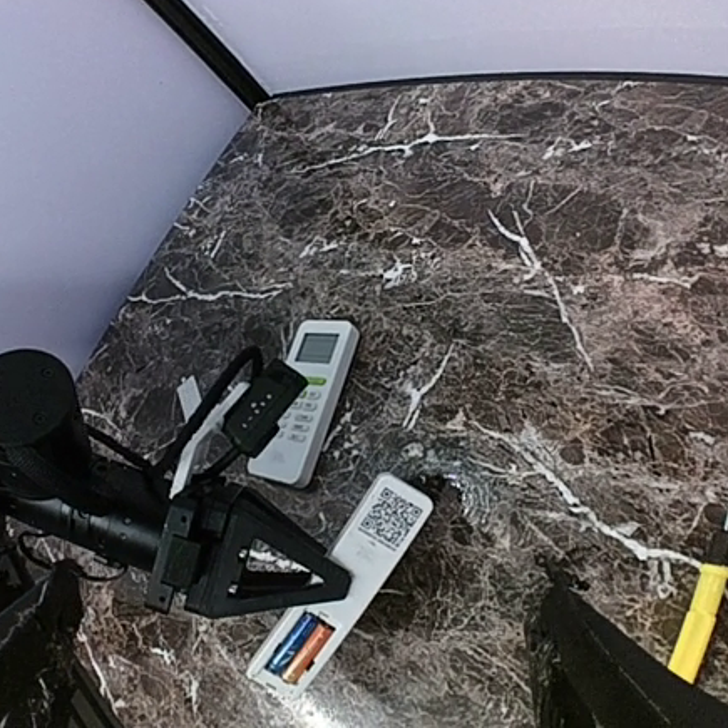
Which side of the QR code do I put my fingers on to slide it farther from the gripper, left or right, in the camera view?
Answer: Left.
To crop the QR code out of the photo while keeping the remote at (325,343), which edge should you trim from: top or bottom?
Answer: Bottom.
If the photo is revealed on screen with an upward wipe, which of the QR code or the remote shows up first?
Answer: The QR code.
